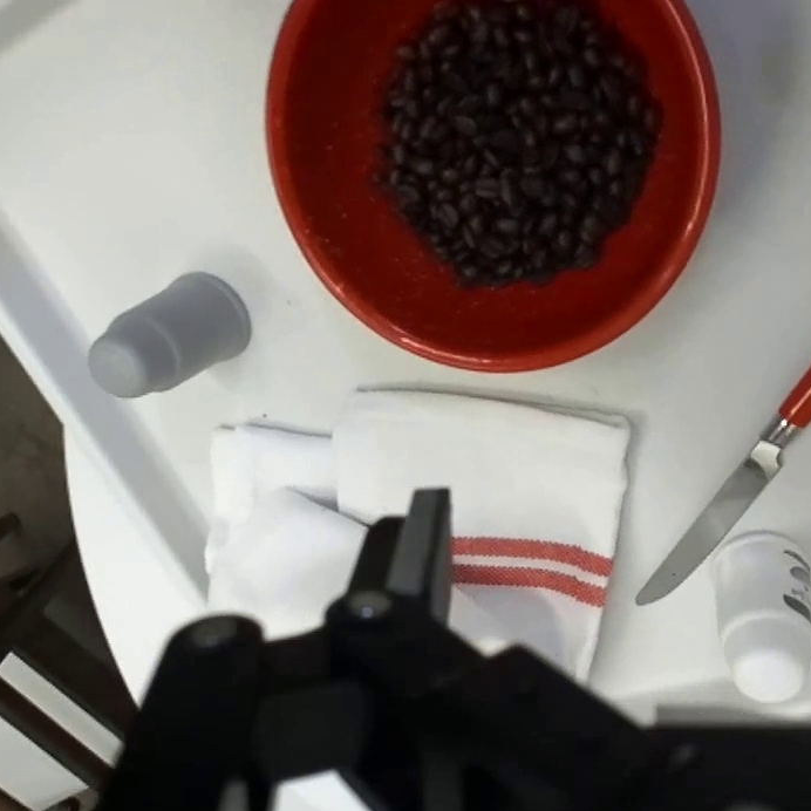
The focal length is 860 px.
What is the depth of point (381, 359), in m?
0.416
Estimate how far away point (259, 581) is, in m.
0.433
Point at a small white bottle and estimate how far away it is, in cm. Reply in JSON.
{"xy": [763, 620], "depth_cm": 36.4}
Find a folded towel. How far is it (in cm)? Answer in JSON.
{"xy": [496, 457], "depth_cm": 40.7}
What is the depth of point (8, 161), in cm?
42.3
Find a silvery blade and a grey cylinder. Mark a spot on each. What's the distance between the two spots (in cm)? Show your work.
Silvery blade: at (717, 515), depth ~ 40.2 cm
Grey cylinder: at (172, 334), depth ~ 38.4 cm
Difference across the image ~ 26.1 cm
Depth difference = 40.2 - 38.4 = 1.8 cm
Distance = sqrt(difference across the image**2 + depth difference**2) = sqrt(26.1**2 + 1.8**2) = 26.2 cm
